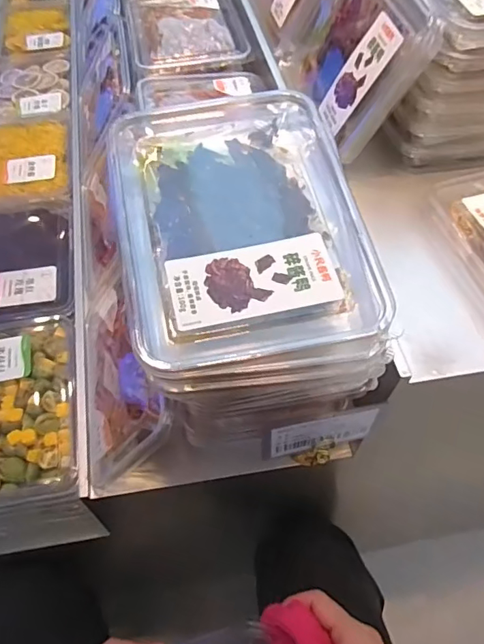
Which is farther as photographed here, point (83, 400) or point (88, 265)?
point (88, 265)

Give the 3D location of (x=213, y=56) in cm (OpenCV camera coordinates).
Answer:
(-3.8, -34.5, 65.6)

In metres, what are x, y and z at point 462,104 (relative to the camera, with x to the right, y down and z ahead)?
(0.200, -0.199, 0.477)

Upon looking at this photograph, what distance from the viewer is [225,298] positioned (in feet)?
0.986

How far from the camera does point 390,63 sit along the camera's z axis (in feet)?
1.441

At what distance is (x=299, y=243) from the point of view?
12.65 inches

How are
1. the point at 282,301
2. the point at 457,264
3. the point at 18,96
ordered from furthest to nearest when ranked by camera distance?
the point at 18,96
the point at 457,264
the point at 282,301

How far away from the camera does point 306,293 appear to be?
0.305 metres

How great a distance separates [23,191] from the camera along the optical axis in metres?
0.715

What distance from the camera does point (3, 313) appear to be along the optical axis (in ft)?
1.957

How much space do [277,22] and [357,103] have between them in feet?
0.746

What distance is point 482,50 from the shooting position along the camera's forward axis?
0.439 m

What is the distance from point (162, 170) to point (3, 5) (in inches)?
40.37

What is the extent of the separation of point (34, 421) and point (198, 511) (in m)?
0.697

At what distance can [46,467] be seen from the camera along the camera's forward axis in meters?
0.493

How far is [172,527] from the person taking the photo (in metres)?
1.105

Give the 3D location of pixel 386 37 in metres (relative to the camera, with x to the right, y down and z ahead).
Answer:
(0.122, -0.243, 0.441)

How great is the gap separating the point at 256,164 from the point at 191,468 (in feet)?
0.928

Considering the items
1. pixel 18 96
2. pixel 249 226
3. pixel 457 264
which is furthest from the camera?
pixel 18 96

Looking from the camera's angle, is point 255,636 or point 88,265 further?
point 88,265

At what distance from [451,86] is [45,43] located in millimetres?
845

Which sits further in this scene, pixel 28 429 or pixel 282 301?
pixel 28 429

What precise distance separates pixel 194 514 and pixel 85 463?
28.29 inches
